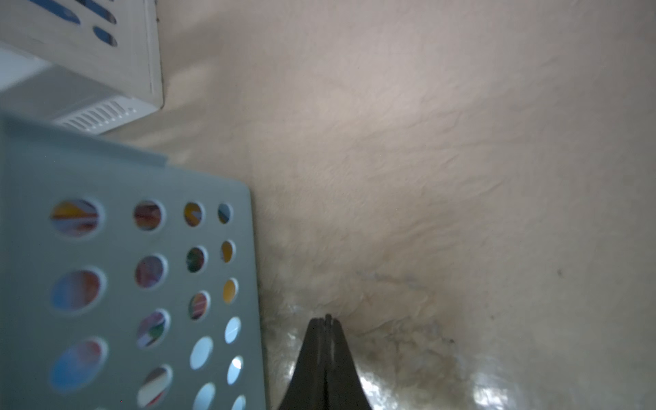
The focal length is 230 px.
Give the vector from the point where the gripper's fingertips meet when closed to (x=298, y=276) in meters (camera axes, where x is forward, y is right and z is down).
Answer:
(0.016, -0.013, -0.018)

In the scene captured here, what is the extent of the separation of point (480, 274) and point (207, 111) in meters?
0.152

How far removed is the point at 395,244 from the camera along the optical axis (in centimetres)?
9.7

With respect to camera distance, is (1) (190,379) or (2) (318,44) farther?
(2) (318,44)

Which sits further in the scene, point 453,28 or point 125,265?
point 453,28

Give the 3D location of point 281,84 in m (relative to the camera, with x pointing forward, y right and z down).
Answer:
(0.115, -0.021, -0.055)

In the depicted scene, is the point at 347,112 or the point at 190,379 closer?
the point at 190,379

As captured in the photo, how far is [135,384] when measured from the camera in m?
0.065

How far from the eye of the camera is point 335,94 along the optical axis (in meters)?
0.106

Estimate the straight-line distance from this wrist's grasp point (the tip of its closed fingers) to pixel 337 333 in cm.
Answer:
1.5

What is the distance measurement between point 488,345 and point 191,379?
107mm

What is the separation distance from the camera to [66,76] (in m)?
0.105

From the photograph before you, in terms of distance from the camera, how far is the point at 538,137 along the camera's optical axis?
0.266 ft

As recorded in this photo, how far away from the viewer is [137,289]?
68mm

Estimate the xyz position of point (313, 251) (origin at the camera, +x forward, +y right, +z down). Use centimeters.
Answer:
(10.9, -0.5, 2.1)

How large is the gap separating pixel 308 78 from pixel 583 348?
14.2 centimetres

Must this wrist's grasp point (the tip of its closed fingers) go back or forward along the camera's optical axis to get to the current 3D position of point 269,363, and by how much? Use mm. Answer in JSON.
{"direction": "forward", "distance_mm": 21}

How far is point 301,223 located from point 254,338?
55 mm

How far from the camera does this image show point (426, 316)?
92mm

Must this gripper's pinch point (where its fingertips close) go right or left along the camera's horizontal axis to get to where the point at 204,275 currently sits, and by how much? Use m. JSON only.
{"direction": "left", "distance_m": 0.046}

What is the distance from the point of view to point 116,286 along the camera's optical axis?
64mm

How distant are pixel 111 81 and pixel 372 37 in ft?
0.431

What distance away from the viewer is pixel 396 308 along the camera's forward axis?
9.6 centimetres

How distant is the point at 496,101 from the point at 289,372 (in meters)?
0.141

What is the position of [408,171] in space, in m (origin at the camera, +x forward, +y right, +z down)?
(0.095, 0.035, -0.012)
